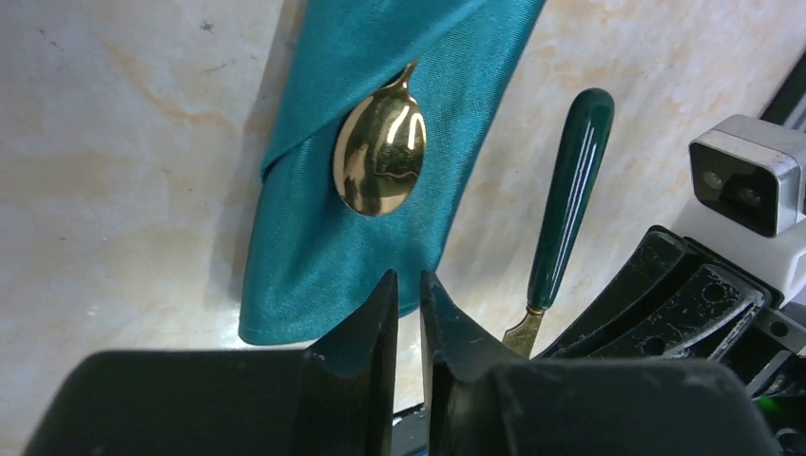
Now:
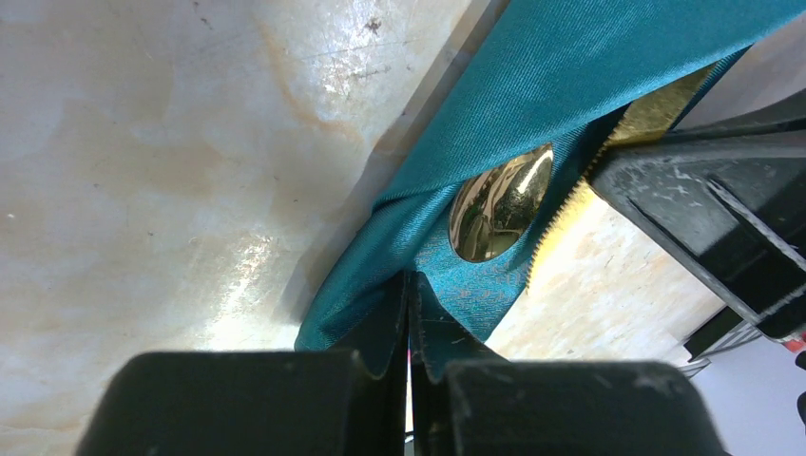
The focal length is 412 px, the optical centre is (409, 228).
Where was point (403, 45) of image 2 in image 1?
[240, 38]
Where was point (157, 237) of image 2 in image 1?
[70, 241]
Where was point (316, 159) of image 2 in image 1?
[196, 149]
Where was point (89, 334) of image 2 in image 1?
[31, 345]
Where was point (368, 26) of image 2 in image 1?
[202, 27]
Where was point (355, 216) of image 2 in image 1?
[252, 196]
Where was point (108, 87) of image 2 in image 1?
out of view
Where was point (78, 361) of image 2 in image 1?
[27, 374]
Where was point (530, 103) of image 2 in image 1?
[361, 64]
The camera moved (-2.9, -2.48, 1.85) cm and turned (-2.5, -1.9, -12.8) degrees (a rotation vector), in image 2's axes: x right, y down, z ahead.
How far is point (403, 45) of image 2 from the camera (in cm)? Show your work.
Same point in image 1: (240, 38)
Lens distortion: small
Corrected for the turn = (240, 38) rotated by (2.5, 1.9, 12.8) degrees = (301, -14)
Disparity in x = 301 - 403 = -102 px
Pixels from centre = 301 - 409 = -108 px
Depth = (focal length × move right - pixels from centre × move ahead) / disparity = (412 × (-2.9) - (-108) × 1.85) / (-102) = (-1194.8 - (-199.8)) / (-102) = -995 / (-102) = 9.8 cm
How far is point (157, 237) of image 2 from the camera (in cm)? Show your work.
Same point in image 1: (70, 241)
Lens distortion: small
Corrected for the turn = (70, 241) rotated by (2.5, 1.9, 12.8) degrees = (98, 151)
Disparity in y = 151 - 237 = -86 px
Pixels from centre = 151 - 228 = -77 px
Depth = (focal length × move down - pixels from centre × move ahead) / disparity = (412 × (-2.48) - (-77) × 1.85) / (-86) = (-1021.76 - (-142.45)) / (-86) = -879.31 / (-86) = 10.2 cm
